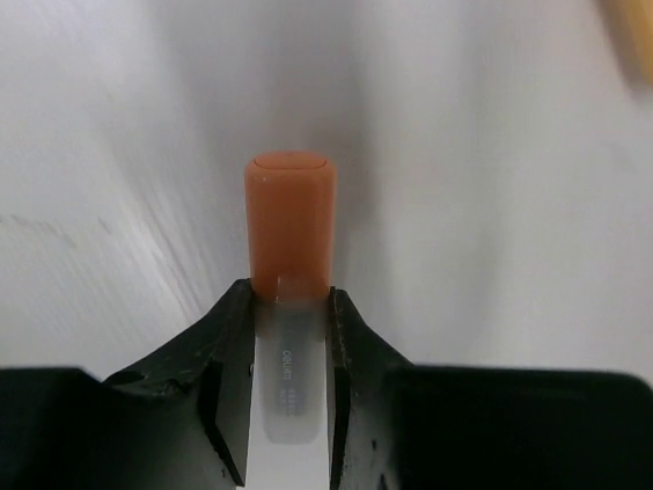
the orange cap at 291,185 width across: 1 inch
the orange cap at 291,185 distance from viewpoint: 4 inches
